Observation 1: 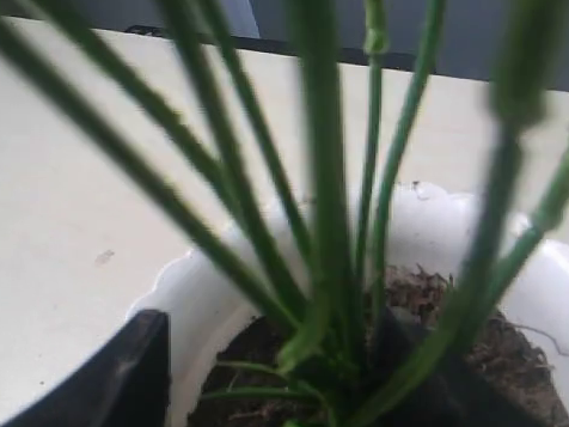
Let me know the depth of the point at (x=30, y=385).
23.5 centimeters

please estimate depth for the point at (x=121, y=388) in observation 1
8.7 centimeters

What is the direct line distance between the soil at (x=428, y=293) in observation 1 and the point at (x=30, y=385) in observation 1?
16.3 centimeters

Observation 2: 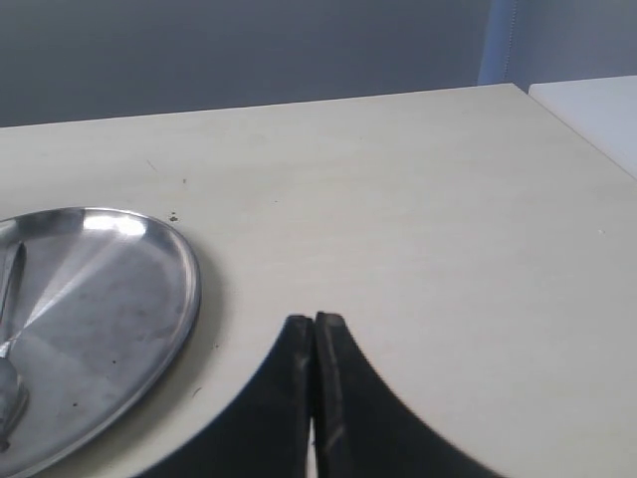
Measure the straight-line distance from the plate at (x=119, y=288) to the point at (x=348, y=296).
17.4 centimeters

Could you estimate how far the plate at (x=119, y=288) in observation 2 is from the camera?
37.7 centimeters

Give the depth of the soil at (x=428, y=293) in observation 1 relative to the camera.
16.3 centimeters

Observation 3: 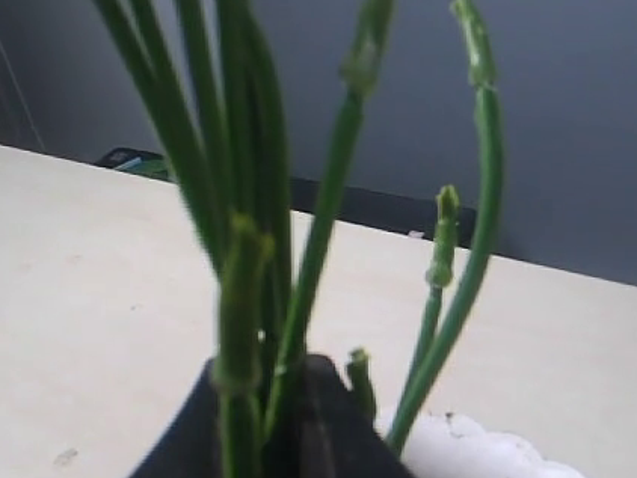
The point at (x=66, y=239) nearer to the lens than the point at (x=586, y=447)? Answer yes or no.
no

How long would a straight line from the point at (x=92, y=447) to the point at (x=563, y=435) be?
24.5 centimeters

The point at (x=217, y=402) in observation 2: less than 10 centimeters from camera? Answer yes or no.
no

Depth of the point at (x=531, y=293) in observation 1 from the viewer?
13.9 centimeters

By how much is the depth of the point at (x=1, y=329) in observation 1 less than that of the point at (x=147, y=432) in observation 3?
14.9 centimeters

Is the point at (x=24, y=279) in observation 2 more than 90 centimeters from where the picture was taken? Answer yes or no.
no

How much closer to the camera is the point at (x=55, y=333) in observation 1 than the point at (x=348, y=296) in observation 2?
11.3 centimeters

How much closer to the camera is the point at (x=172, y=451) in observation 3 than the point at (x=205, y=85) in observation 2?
74.8 centimeters

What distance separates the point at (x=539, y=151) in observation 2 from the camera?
51.5 centimeters

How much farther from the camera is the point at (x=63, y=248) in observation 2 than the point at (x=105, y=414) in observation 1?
33.4 centimeters

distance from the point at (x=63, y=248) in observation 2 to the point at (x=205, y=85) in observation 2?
49.2 centimeters

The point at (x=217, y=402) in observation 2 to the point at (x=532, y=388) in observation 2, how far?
18.8 centimeters

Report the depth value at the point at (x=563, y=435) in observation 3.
38.2 centimeters

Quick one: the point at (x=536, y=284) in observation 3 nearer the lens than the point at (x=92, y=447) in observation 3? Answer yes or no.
no

